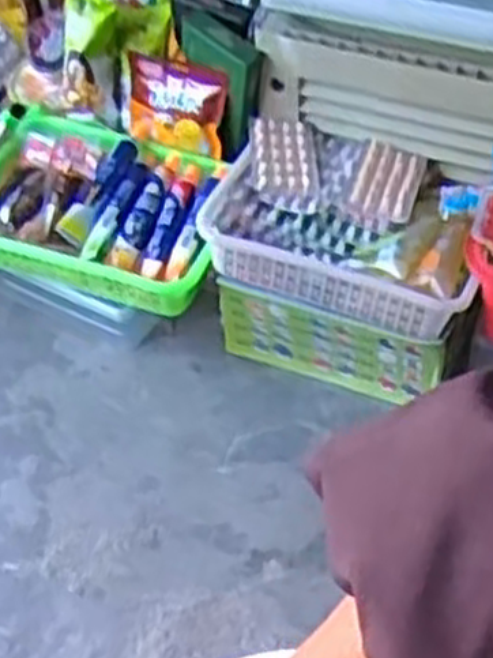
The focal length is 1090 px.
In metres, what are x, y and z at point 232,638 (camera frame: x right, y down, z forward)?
(-0.013, 0.279, 0.955)

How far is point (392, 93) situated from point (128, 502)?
1.564 feet

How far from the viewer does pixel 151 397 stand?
1.147 metres

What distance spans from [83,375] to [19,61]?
363 millimetres

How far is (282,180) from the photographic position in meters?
1.092

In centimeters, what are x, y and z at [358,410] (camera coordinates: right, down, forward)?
(11.6, 8.5, 111.6)

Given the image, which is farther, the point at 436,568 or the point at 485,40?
the point at 485,40

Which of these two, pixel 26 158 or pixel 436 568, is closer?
pixel 436 568

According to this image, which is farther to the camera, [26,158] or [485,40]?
[26,158]

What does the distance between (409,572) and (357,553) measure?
1.7 cm

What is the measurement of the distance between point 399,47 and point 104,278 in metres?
0.361

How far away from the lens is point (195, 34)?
44.69 inches

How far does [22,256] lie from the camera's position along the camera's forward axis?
111.2 cm

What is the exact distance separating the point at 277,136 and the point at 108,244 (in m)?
0.200

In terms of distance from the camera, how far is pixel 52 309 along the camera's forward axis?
1220 mm

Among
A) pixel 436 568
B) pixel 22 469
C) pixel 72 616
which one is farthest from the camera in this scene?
pixel 22 469

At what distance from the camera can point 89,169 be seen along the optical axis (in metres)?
1.165

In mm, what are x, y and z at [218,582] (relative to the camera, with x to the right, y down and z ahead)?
(-27, 237, 997)

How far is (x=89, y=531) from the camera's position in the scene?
104.3 centimetres

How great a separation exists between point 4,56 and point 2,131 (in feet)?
0.345

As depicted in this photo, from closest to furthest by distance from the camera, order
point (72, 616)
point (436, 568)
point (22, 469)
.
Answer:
point (436, 568), point (72, 616), point (22, 469)

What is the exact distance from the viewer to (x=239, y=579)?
99.6cm

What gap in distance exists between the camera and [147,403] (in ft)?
3.748
